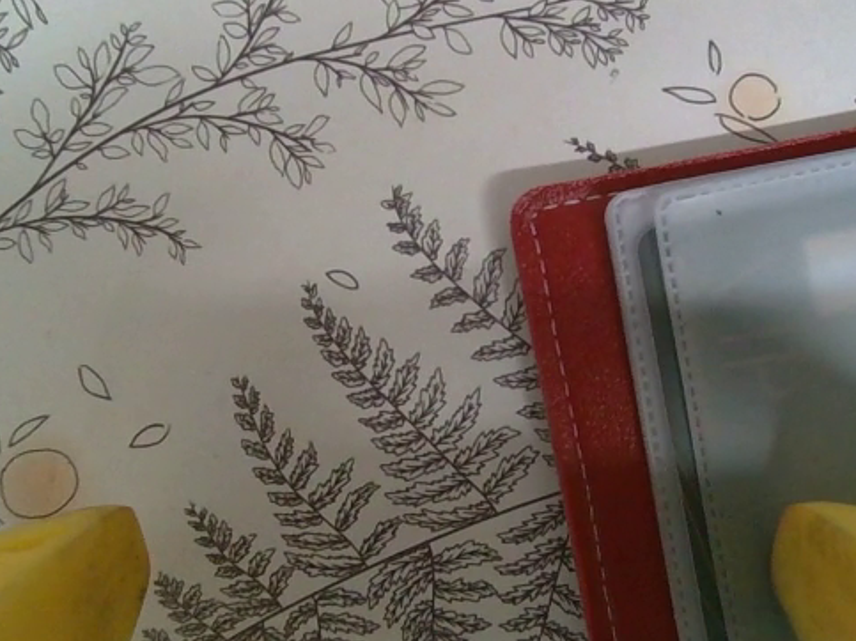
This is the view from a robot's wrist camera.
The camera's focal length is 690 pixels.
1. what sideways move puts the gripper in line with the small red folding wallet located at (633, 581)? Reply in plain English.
Probably 2.1 cm right.
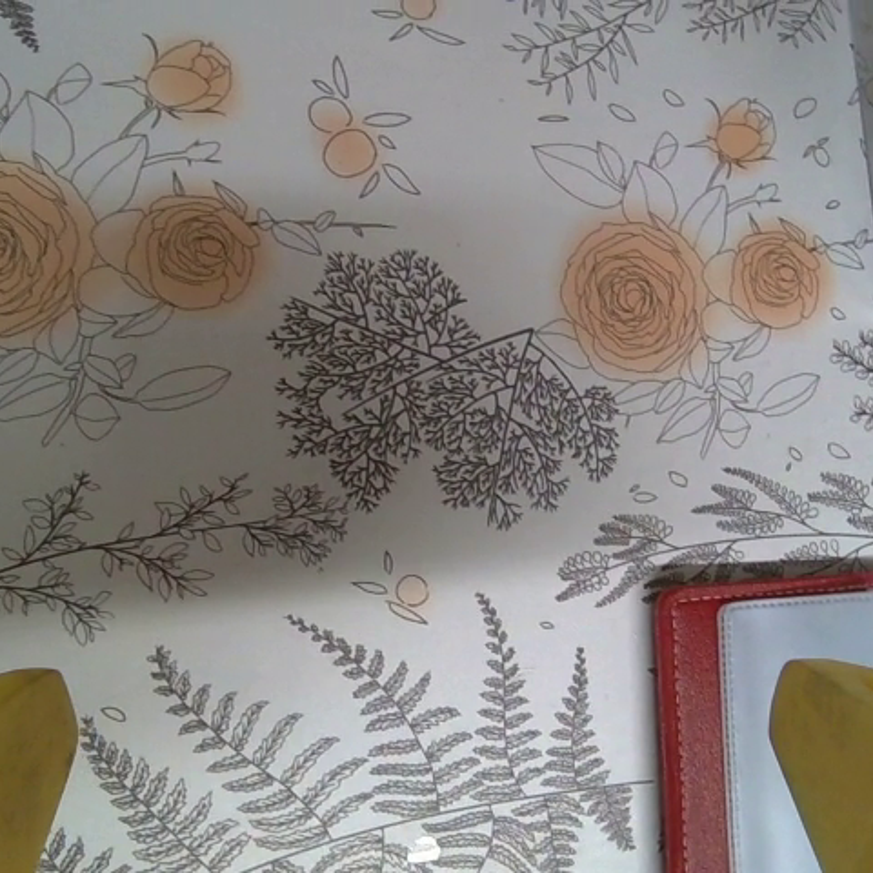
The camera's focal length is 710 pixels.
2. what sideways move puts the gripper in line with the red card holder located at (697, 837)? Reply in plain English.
Probably 6.6 cm right.
